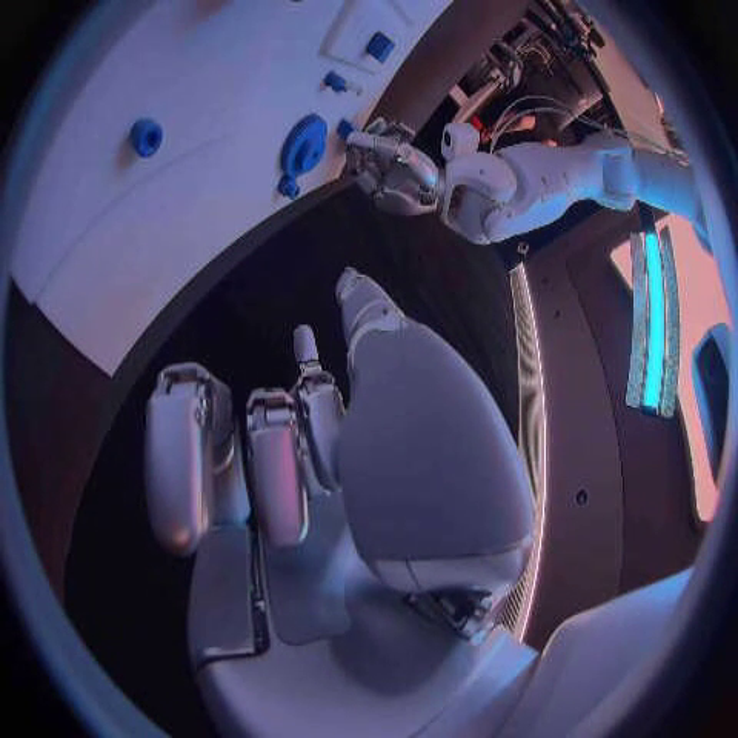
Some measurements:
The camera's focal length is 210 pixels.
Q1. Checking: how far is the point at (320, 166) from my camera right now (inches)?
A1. Approximately 9.6 inches

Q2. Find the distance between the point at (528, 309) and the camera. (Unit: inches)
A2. Approximately 61.3 inches

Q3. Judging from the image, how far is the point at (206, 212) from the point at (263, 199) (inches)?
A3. Approximately 3.2 inches

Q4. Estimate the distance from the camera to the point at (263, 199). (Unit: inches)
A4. Approximately 7.5 inches

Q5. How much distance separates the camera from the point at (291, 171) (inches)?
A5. Approximately 7.0 inches

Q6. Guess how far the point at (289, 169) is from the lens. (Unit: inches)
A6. Approximately 6.9 inches

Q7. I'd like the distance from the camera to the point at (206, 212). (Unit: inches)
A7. Approximately 5.0 inches

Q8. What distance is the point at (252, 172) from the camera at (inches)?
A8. Approximately 5.7 inches

